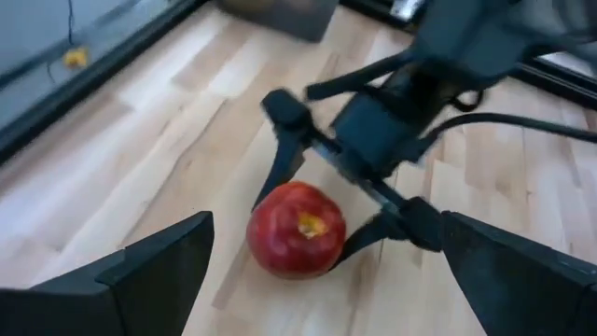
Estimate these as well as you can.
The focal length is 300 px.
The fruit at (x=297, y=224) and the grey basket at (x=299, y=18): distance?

357mm

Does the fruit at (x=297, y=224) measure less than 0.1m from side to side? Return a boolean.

true

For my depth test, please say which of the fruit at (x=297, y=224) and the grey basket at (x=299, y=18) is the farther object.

the grey basket

